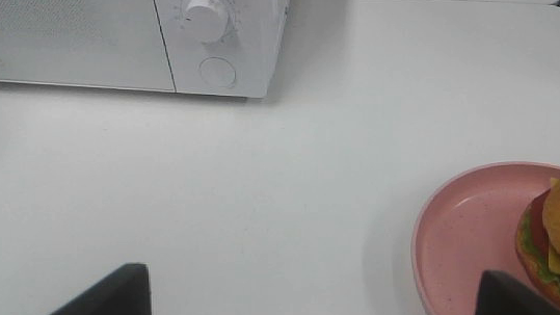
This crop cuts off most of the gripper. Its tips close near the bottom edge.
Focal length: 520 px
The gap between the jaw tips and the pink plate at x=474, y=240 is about 32.5 cm.
